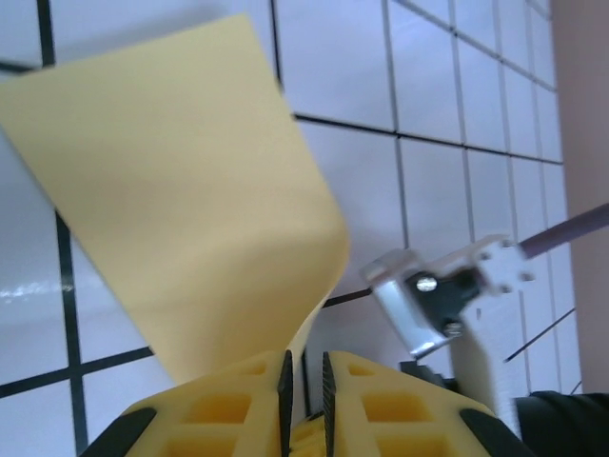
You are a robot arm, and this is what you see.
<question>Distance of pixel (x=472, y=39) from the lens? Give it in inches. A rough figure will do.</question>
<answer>14 in from the camera.</answer>
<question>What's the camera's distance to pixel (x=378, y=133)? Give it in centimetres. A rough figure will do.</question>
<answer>That's 24 cm.</answer>
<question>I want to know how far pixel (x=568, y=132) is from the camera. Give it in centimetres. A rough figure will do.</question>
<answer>The camera is 56 cm from pixel (x=568, y=132).</answer>
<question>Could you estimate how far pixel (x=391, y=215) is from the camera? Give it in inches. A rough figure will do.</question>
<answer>Somewhere near 10 in.</answer>
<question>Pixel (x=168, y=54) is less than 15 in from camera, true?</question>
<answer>Yes</answer>
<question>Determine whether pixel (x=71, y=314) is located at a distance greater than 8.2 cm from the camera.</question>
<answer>Yes</answer>
